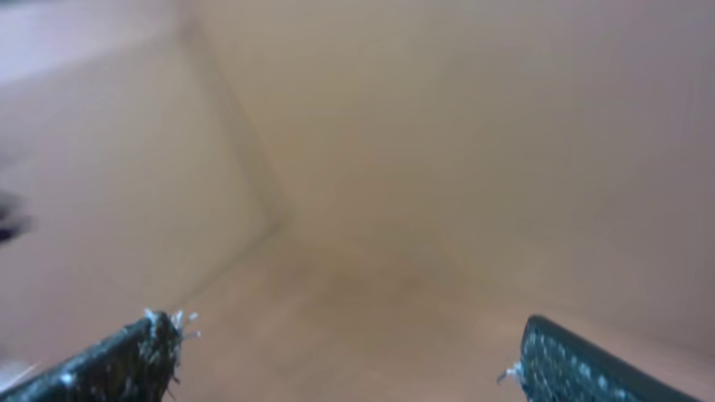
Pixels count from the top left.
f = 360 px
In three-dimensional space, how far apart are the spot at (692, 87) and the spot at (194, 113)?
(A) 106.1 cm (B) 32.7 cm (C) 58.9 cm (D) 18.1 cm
(A) 106.1 cm
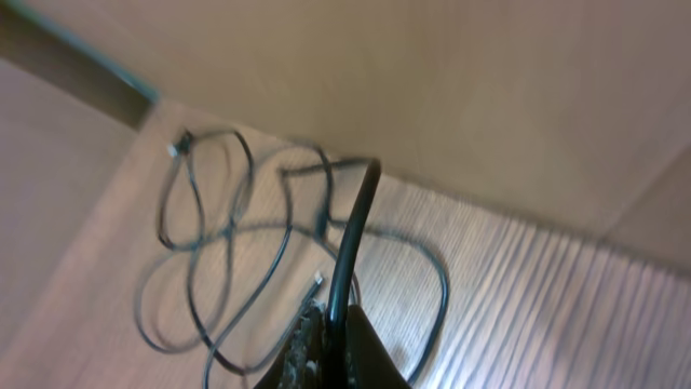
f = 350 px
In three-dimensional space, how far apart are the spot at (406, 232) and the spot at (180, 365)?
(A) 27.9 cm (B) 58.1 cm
(A) 27.9 cm
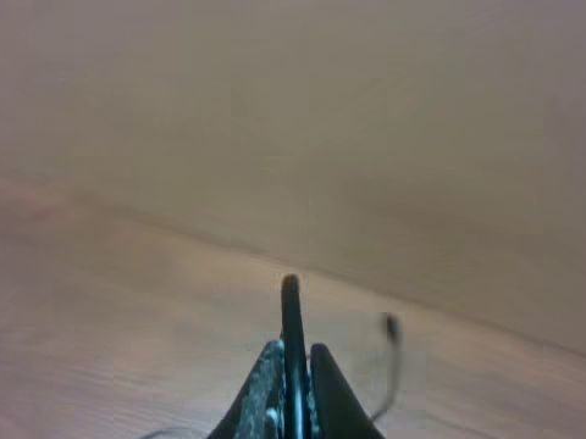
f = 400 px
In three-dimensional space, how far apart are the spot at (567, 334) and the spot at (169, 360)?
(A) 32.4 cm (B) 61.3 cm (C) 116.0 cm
(B) 61.3 cm
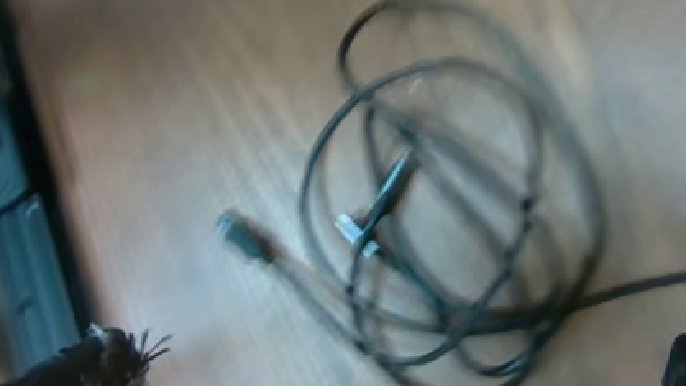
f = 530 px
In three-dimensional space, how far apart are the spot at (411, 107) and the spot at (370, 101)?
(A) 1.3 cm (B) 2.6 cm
(B) 2.6 cm
